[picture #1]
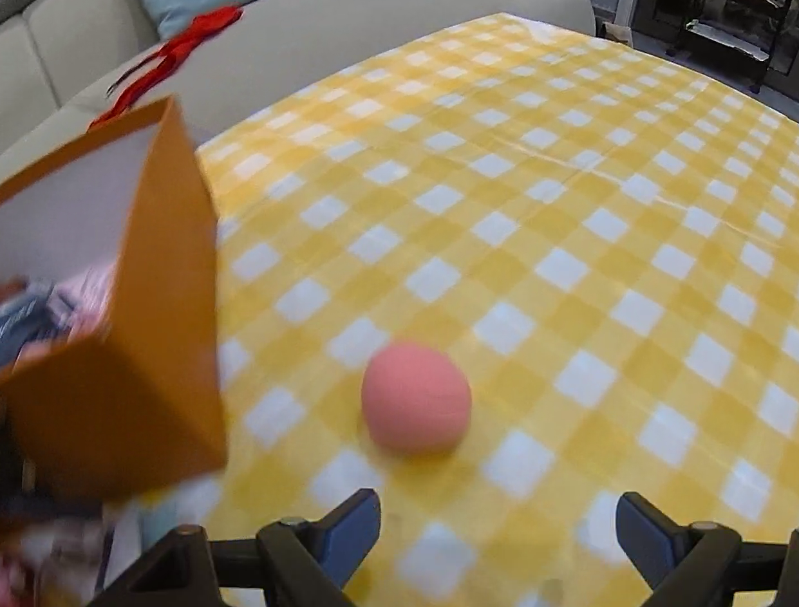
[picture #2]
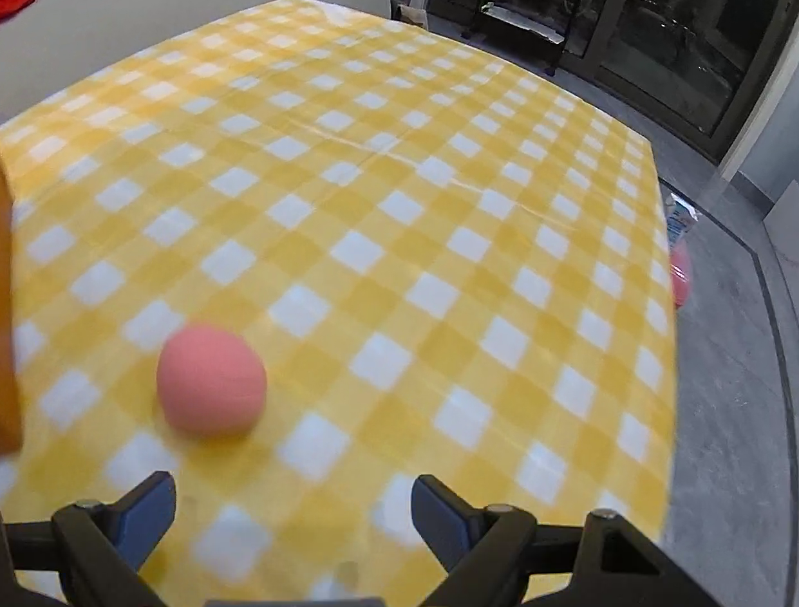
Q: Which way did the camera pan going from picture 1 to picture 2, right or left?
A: Right
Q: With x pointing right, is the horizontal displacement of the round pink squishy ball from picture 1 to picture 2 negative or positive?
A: Negative
